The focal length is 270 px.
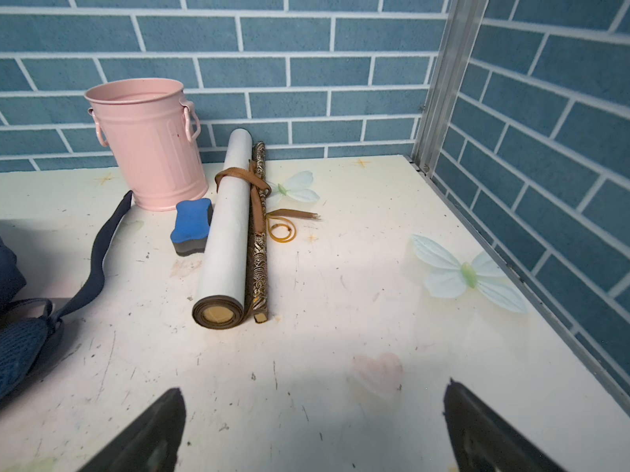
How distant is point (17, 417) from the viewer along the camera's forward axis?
6.31 inches

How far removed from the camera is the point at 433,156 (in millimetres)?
475

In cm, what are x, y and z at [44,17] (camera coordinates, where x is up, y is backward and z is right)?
(24.7, -32.5, -32.8)

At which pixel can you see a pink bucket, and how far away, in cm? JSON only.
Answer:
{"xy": [149, 142], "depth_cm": 27.8}

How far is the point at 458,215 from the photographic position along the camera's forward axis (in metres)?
0.348

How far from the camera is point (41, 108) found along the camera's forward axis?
378mm

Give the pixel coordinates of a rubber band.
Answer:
[281, 233]

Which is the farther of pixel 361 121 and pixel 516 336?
pixel 361 121

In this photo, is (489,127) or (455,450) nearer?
(455,450)

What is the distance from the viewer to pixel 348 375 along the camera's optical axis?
188mm

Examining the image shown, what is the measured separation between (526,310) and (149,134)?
0.395 m

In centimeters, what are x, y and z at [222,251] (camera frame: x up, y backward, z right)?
(-1.4, -22.7, -8.0)

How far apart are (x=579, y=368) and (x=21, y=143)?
712mm

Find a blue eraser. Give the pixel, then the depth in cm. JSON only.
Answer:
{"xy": [192, 226], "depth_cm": 26.9}

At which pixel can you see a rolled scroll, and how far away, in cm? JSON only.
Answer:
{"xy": [224, 233], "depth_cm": 24.4}

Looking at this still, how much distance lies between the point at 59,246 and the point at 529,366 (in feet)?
1.461

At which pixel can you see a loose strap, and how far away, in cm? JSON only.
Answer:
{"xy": [101, 253], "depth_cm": 25.7}

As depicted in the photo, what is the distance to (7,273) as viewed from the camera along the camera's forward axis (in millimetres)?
208

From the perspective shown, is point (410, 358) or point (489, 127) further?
point (489, 127)

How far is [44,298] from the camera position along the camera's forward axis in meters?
0.221

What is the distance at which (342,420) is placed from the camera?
16.6cm
